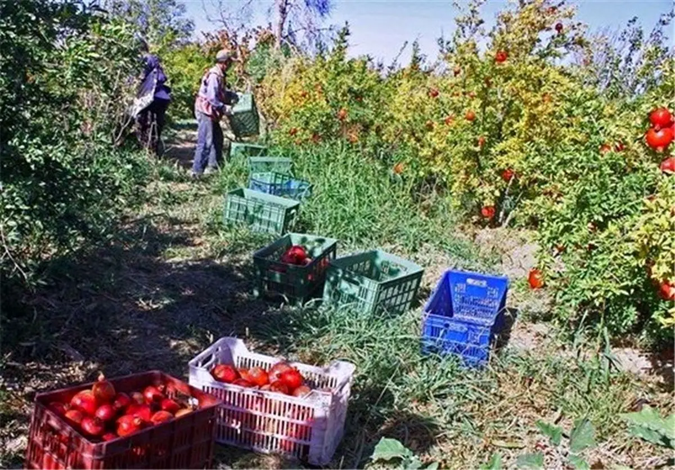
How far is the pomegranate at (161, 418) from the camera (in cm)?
228.9
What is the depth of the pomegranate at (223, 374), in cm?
281.4
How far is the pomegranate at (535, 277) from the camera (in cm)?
404.7
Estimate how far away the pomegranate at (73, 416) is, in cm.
221.5
